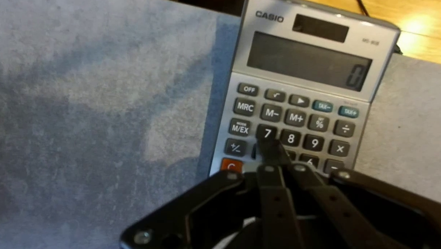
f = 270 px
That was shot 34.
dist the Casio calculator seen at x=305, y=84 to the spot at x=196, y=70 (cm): 8
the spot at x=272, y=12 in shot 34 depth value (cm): 17
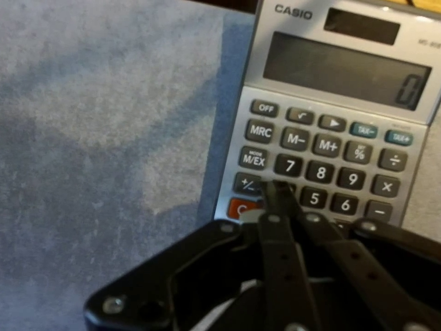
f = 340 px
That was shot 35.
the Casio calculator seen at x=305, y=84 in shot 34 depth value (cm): 18
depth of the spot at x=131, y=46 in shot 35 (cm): 18
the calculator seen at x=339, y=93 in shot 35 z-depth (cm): 18
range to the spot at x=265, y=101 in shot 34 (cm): 18
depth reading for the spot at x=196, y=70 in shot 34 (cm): 19
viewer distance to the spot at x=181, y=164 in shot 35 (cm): 19
